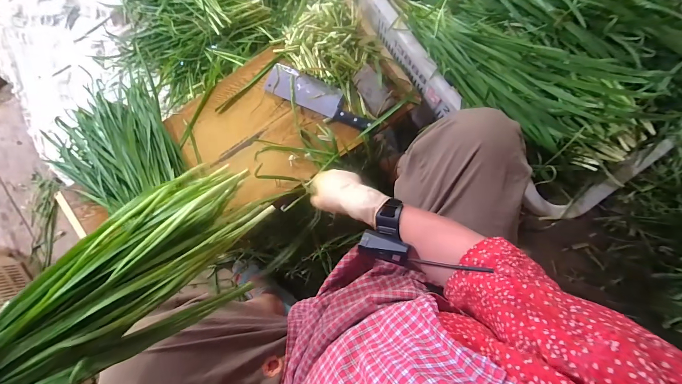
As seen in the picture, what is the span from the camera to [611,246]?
94.2cm

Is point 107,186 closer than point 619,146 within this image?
No

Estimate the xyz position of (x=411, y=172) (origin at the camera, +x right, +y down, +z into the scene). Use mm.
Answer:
(124, -34, 510)

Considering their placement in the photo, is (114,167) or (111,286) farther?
(114,167)

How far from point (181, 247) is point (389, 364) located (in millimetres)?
265

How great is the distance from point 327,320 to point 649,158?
2.140 feet

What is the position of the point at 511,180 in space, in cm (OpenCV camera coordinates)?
(24.2, -1.7, 41.1)

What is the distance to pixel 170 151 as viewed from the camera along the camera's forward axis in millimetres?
658

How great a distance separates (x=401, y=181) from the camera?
548 millimetres

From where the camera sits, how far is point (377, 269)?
471 millimetres

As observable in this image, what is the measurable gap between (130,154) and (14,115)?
0.78m

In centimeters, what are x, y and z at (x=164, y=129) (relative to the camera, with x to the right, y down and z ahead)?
(-40.7, -14.5, 66.8)

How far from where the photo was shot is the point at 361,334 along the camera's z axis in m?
0.32

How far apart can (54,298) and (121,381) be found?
0.674 feet

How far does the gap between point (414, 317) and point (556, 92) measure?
45.8 centimetres

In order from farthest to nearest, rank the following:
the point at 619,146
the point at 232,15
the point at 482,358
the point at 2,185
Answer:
the point at 2,185
the point at 232,15
the point at 619,146
the point at 482,358

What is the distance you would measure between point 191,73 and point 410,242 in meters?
0.89

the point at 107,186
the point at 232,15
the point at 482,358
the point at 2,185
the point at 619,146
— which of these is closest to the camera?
the point at 482,358

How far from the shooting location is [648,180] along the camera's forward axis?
891 millimetres

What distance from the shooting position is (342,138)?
66.0cm

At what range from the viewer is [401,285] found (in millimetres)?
445

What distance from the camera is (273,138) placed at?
0.67m

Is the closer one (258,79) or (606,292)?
(258,79)
